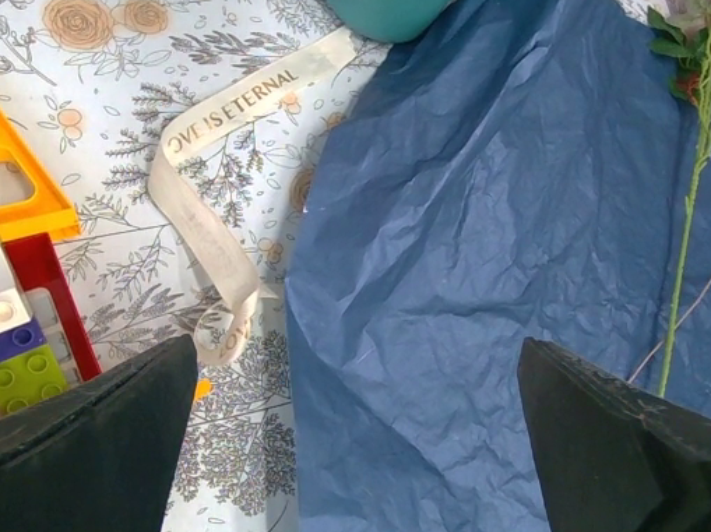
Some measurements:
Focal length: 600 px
To nudge the cream ribbon seen at (246, 101) with the gripper, which way should the gripper head, right or left, from the camera's view?
Left.
Suppose a robot drags the cream ribbon seen at (246, 101) a little to the left. Relative to the image, is that away from the centre or toward the centre?
Away from the centre.
